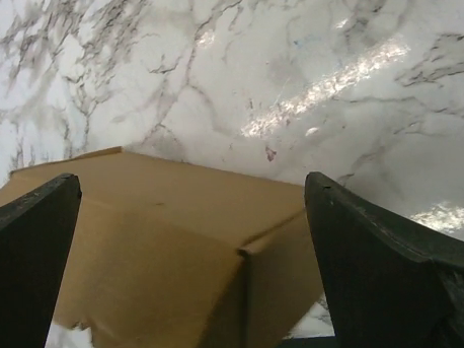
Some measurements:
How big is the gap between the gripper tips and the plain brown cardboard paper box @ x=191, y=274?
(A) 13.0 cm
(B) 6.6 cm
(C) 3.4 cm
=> C
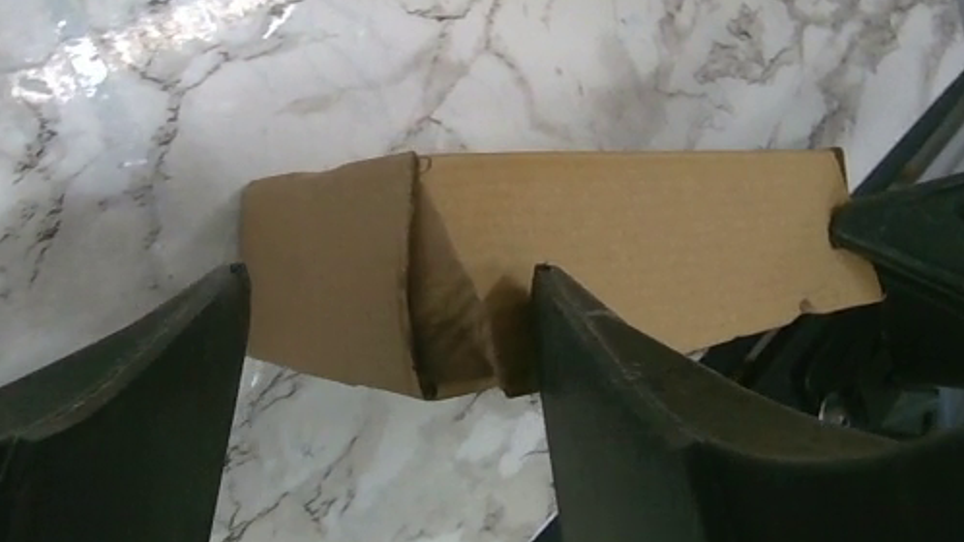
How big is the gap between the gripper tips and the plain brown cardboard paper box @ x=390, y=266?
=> 0.4 cm
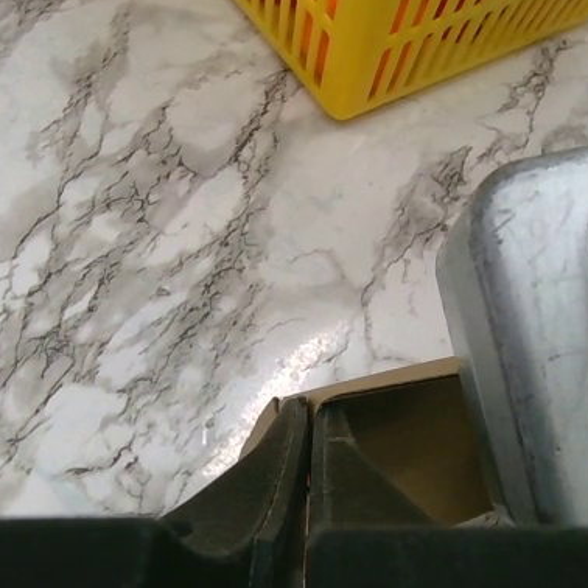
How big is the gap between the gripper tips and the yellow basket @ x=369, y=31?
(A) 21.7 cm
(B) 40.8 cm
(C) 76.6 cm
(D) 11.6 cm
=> A
